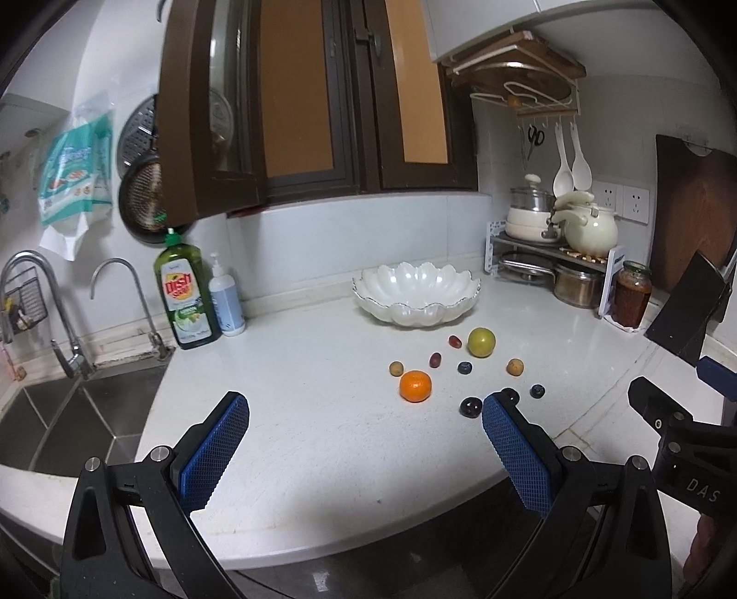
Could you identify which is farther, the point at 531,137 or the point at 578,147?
the point at 531,137

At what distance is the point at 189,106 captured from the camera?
0.251m

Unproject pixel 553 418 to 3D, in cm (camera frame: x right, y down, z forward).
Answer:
(25.5, 14.2, 30.3)

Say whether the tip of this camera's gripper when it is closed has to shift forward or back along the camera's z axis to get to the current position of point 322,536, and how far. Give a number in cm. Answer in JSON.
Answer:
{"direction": "forward", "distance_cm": 7.5}

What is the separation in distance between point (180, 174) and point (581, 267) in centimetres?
83.0

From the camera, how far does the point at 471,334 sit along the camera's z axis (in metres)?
0.453

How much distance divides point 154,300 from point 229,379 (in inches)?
13.92

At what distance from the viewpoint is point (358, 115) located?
0.647 metres

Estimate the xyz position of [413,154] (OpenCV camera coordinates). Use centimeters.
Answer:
(14.3, -47.1, 74.2)

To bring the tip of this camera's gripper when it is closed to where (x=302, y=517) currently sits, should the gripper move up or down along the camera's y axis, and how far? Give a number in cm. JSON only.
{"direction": "down", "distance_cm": 17.0}

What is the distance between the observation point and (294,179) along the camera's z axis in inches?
28.47

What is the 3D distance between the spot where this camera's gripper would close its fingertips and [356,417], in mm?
250

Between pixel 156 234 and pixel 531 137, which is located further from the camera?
pixel 531 137

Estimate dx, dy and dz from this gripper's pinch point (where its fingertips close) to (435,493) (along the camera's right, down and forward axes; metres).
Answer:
(0.072, 0.151, 0.113)

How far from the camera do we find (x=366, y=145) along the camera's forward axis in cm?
67.8

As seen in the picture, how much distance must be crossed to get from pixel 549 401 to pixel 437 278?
0.435 m

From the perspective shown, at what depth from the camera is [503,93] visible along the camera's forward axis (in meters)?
0.487

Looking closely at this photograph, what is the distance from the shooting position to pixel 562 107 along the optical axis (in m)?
0.457

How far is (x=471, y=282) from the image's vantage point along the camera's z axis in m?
0.611

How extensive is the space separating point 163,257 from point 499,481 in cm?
67.7

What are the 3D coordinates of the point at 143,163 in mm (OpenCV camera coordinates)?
(-483, -324, 408)

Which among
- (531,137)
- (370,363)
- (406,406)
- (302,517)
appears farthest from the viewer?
(531,137)

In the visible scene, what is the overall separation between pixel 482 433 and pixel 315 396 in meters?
0.239

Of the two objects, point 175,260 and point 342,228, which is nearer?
point 175,260

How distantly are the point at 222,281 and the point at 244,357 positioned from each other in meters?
0.171

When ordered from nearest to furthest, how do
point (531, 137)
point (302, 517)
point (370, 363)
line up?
point (302, 517) < point (370, 363) < point (531, 137)

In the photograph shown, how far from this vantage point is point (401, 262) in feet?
2.556
